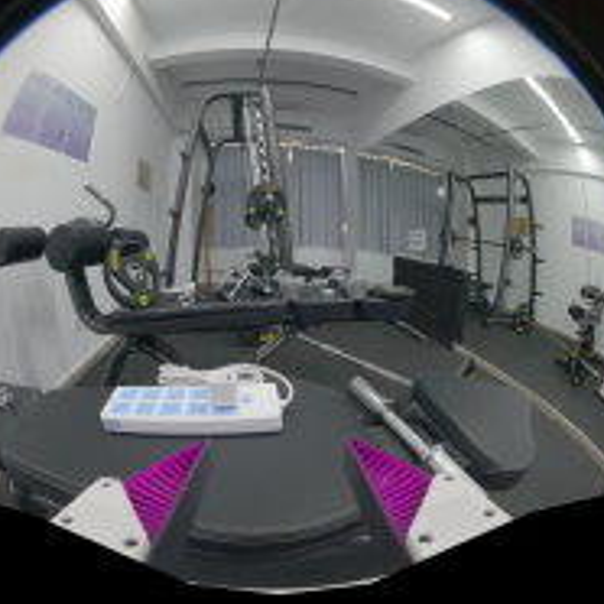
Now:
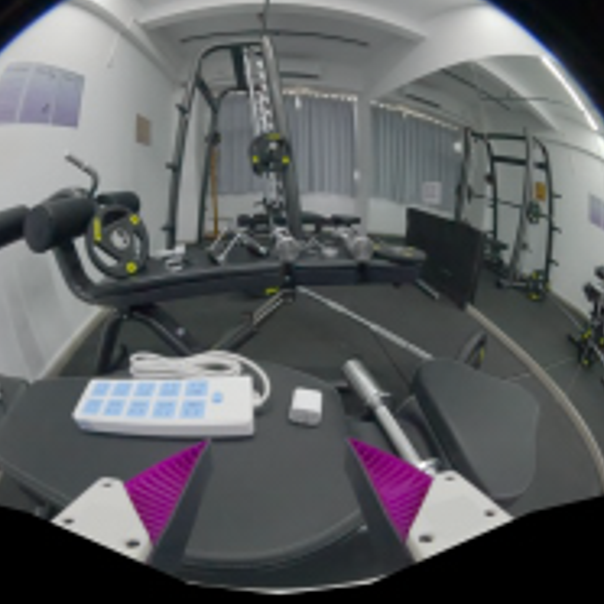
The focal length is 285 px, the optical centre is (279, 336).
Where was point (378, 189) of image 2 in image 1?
[365, 241]
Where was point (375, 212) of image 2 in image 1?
[362, 264]
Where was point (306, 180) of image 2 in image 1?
[297, 234]
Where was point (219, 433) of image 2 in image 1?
[246, 430]
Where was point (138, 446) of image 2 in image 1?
[168, 444]
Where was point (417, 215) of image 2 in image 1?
[403, 263]
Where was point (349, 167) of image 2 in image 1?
[336, 220]
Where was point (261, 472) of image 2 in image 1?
[293, 459]
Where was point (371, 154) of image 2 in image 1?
[358, 206]
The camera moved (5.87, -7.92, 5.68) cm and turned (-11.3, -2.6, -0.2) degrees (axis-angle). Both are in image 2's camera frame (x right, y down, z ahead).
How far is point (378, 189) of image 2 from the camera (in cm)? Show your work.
In image 1: (365, 241)
Lens distortion: too large to triangulate
Depth by eye ≈ 410.4 cm
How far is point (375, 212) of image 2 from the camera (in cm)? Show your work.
In image 1: (362, 264)
Lens distortion: too large to triangulate
Depth by eye ≈ 431.3 cm
